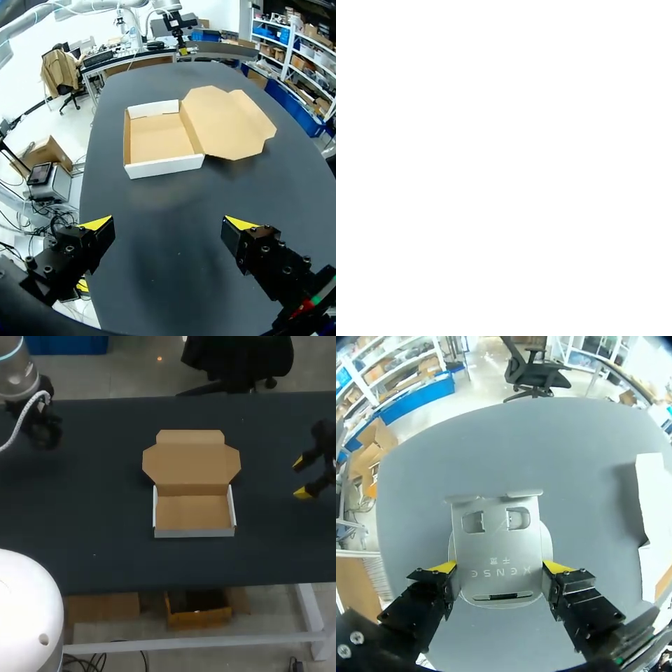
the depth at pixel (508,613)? 0.19 m.
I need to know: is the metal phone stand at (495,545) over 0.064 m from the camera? Yes.
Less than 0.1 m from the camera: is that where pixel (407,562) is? No.
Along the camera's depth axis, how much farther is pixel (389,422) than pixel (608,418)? 1.05 m.
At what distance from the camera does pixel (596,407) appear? 0.32 m.
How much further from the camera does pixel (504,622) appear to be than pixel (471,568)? 0.09 m.
